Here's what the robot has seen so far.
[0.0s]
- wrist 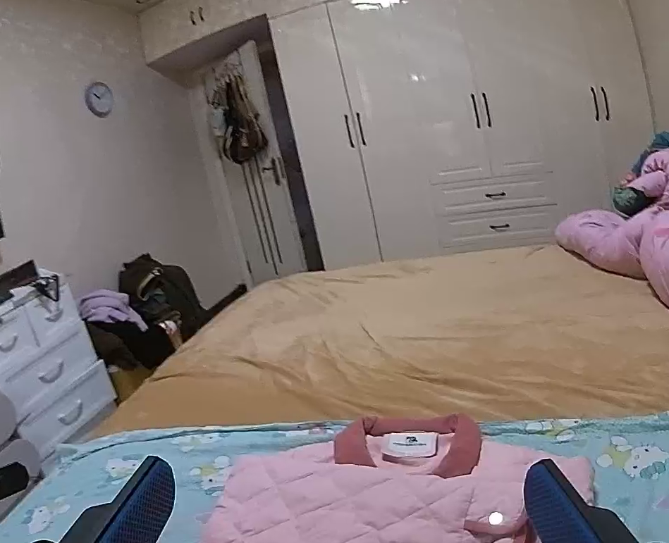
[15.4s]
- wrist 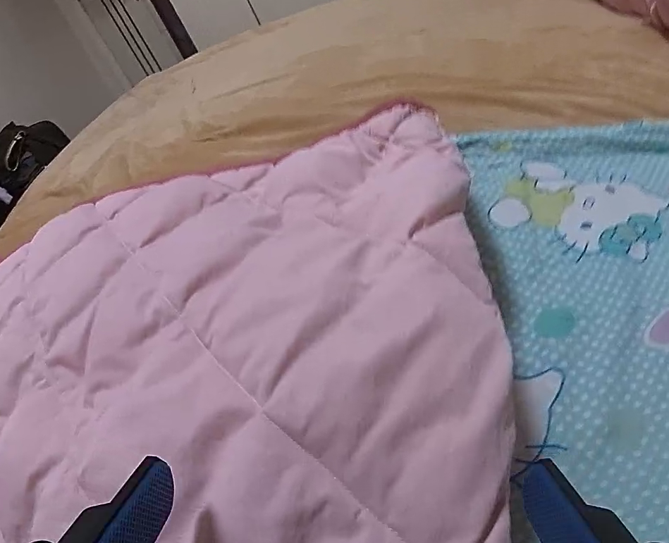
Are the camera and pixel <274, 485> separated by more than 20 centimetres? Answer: no
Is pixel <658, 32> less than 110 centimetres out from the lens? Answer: yes
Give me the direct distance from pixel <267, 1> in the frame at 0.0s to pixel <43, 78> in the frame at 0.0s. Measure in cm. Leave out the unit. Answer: 150
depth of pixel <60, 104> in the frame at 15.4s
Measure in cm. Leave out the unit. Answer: 232
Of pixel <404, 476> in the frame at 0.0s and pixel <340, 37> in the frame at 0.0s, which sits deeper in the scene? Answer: pixel <340, 37> in the frame at 0.0s
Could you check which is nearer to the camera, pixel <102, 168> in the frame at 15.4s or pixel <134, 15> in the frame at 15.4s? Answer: pixel <102, 168> in the frame at 15.4s
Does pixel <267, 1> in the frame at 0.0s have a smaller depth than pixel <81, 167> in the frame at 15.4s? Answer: no
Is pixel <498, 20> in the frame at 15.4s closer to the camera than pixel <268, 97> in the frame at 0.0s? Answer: yes
